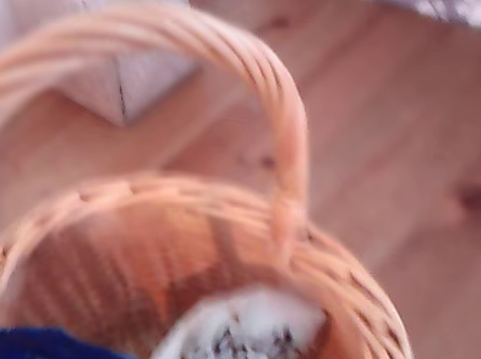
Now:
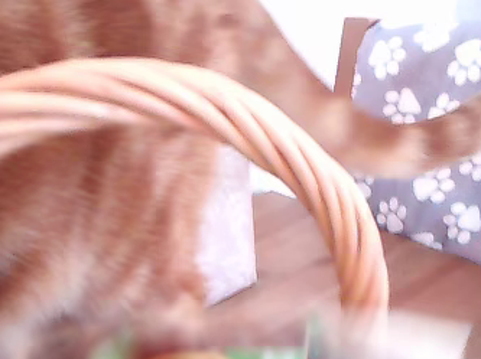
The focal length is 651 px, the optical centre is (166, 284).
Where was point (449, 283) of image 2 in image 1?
[378, 33]
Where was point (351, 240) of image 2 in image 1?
[273, 90]
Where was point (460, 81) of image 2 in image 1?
out of view
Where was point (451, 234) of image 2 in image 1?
out of view
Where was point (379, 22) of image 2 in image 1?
out of view
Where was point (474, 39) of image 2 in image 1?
out of view
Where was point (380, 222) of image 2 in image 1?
out of view
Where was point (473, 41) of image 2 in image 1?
out of view
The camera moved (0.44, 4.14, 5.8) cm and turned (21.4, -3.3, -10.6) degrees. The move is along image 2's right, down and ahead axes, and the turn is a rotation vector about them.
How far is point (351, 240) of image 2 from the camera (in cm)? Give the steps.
Match in image 1: (273, 90)
Lens distortion: small
Corrected for the turn = (273, 90) rotated by (-21.4, 3.3, 10.6) degrees = (319, 362)
Disparity in y = 362 − 240 = 122 px
Pixels from centre = 362 − 284 = 78 px
Depth = (focal length × move down − pixels from centre × move ahead) ÷ disparity = (651 × 4.14 − 78 × 5.8) ÷ 122 = (2695.14 − 452.4) ÷ 122 = 2242.74 ÷ 122 = 18.4 cm
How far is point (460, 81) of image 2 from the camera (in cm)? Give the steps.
Match in image 1: out of view, so can't triangulate
Depth by eye ≈ 51.4 cm
